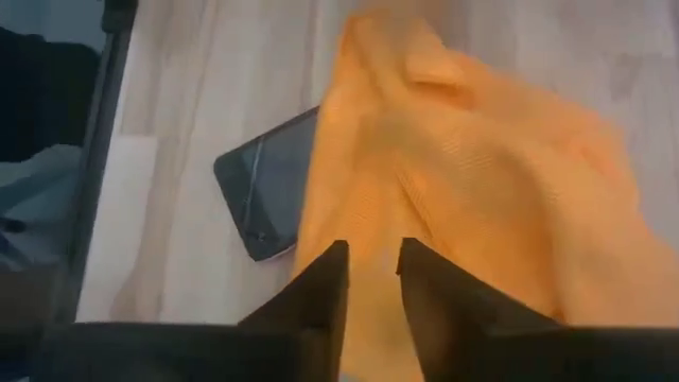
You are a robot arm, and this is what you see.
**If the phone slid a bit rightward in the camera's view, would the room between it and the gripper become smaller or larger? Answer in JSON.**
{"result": "smaller"}

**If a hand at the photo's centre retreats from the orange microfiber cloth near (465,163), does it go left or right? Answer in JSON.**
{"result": "left"}

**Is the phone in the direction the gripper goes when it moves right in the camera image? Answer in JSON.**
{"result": "no"}

